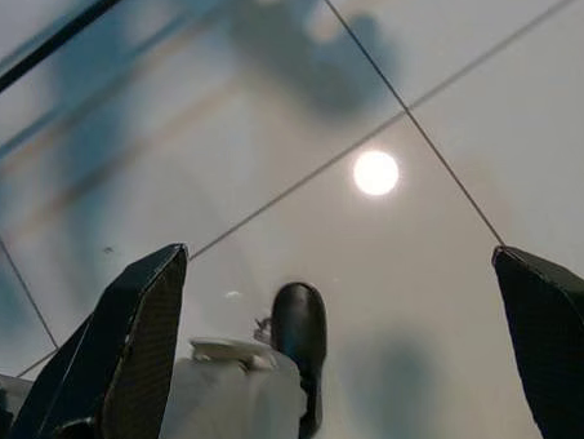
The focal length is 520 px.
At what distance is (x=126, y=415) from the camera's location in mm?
78

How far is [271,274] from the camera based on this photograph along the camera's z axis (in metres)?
0.64

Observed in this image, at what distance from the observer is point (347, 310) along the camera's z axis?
24.39 inches

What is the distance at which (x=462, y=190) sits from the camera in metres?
0.61

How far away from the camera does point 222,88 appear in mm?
682

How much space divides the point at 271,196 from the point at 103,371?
57.3 centimetres

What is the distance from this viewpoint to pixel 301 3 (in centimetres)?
66.1

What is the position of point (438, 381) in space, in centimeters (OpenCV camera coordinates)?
(16.8, 18.4, 59.6)

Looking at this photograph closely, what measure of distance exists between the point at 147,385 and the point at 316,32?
63.1 centimetres

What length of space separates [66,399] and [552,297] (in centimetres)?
7.8

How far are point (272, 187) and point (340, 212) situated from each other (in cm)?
9.1

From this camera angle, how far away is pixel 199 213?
66.5 cm

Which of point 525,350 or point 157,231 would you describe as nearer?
point 525,350

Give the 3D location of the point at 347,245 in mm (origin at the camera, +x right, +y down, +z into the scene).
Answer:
(67, 31, 624)

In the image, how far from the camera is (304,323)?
611 millimetres

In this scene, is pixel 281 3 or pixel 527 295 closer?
pixel 527 295

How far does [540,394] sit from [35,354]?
29.07 inches

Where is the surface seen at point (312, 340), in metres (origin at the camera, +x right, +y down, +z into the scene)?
(0.024, 0.139, 0.610)

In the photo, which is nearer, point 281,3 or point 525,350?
point 525,350

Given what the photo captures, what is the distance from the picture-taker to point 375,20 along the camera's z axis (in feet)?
2.10

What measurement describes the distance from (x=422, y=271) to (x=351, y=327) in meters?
0.11
